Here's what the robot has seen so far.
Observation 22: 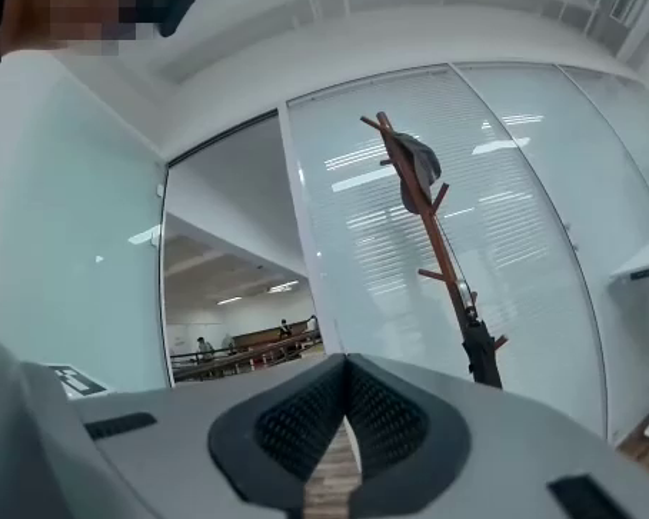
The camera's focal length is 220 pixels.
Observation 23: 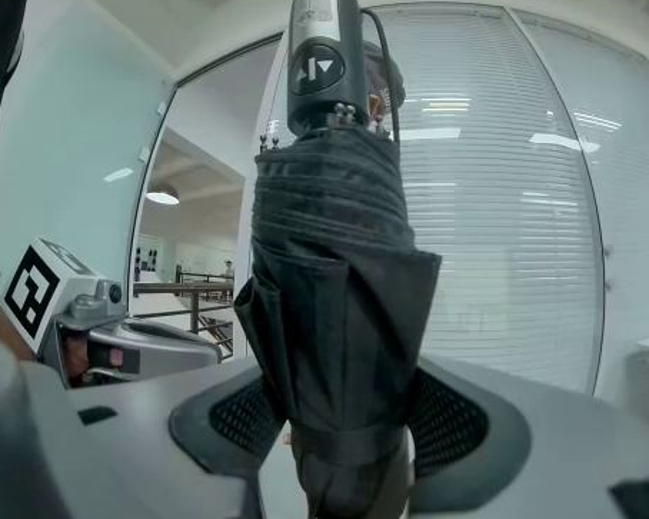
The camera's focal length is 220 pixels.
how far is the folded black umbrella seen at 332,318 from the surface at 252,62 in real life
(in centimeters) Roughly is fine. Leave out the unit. 180
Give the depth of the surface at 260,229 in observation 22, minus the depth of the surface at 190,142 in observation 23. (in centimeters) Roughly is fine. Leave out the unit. 139
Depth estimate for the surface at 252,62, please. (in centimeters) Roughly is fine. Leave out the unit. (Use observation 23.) 113
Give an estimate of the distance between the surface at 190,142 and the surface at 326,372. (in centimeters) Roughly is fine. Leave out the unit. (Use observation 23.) 218
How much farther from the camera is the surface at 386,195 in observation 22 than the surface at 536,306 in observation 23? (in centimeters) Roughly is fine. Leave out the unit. 46
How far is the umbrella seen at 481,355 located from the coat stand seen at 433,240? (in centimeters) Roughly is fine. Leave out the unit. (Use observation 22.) 30
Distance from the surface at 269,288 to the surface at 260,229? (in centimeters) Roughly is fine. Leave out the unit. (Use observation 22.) 108
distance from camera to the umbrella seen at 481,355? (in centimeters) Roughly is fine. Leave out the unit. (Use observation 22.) 37
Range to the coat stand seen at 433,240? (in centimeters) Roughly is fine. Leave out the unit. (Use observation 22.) 52
